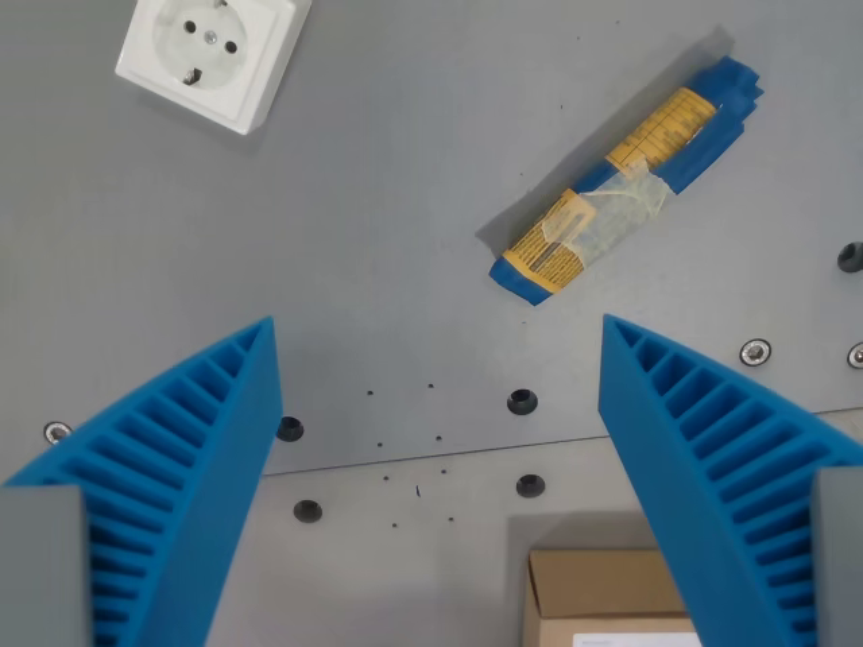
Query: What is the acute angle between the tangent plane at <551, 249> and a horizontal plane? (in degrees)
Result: 11
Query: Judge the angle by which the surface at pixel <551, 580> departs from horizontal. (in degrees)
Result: 83
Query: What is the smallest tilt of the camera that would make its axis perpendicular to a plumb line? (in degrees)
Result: 64
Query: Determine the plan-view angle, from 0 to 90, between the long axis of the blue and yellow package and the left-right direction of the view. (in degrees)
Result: 45
